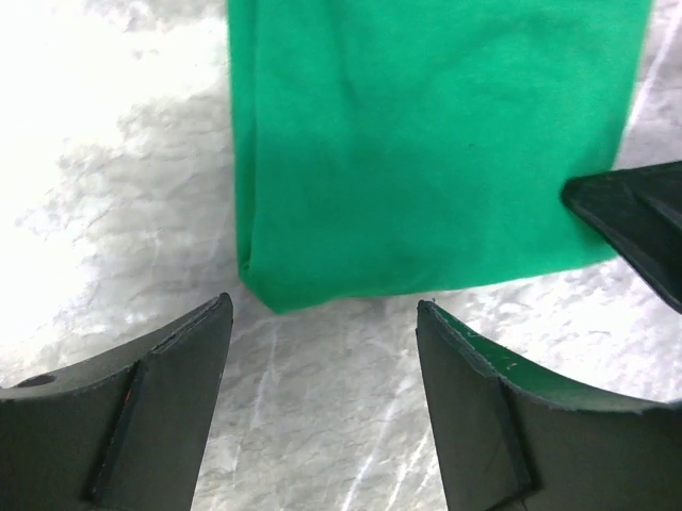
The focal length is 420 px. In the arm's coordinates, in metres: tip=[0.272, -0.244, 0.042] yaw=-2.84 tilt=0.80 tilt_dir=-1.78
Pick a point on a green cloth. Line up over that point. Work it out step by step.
Green cloth: pixel (412, 133)
Spot straight below the gripper: (297, 289)
Offset right in the picture ≈ 0.052 m
Offset up in the picture ≈ 0.064 m
Picture right, in the arm's axes = (cos(yaw), sin(yaw)) = (cos(-2.84), sin(-2.84)) = (-0.955, -0.297)
Picture up, in the arm's axes = (-sin(yaw), cos(yaw)) = (0.297, -0.955)
Move = offset right × picture right + offset up × picture up = 0.052 × (-0.955, -0.297) + 0.064 × (0.297, -0.955) = (-0.031, -0.077) m
Target = tip + move = (0.272, -0.244) + (-0.031, -0.077) = (0.241, -0.321) m
Length of the move = √((-0.031)² + (-0.077)²) = 0.083 m
Lined up before the move (within 0.02 m)? 0.083 ≥ 0.02, so no
